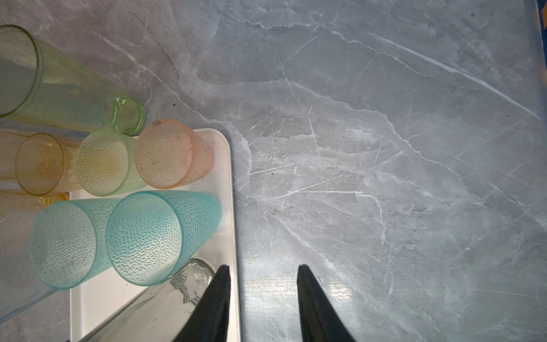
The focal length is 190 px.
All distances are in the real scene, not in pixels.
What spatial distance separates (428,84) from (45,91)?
0.43m

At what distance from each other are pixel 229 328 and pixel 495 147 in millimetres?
415

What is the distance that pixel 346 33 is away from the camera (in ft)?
0.90

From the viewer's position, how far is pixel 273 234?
0.897 ft

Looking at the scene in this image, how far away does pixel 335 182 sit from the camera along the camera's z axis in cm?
26.6

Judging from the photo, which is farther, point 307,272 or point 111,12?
point 111,12

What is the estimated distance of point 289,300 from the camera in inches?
10.46

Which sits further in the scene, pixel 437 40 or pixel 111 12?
pixel 111 12

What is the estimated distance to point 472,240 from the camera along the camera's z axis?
23.9cm

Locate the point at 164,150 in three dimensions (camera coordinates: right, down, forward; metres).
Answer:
(-0.114, -0.016, 0.214)

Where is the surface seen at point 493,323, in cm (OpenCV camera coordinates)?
(27.2, 17.8, 23.1)

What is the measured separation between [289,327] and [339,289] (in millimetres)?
84

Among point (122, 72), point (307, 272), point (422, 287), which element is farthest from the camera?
point (122, 72)

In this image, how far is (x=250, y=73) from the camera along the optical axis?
29.1cm

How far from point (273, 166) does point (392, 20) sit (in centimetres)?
25.2

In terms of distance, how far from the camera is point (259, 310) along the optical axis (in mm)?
271

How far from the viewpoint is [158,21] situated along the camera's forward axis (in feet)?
1.04
